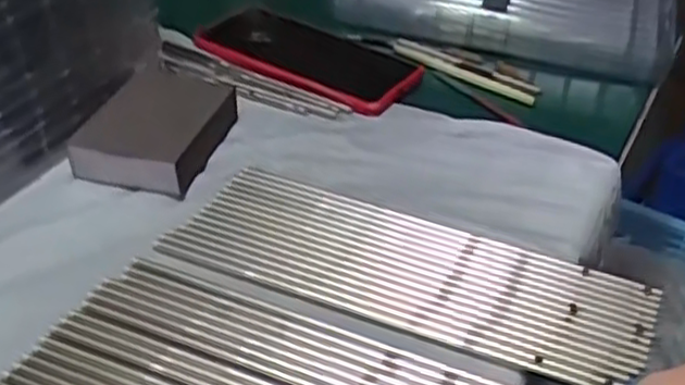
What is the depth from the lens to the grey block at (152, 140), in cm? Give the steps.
Opposite edges: (73, 175), (234, 89)
Physical size across the line of sight ≈ 11.5 cm
Size in pixels = sqrt((234 - 73)^2 + (175 - 89)^2) = 183 px
Focal length ≈ 790 px
Distance = focal length * physical size / size in pixels = 790 * 11.5 / 183 = 49.6 cm
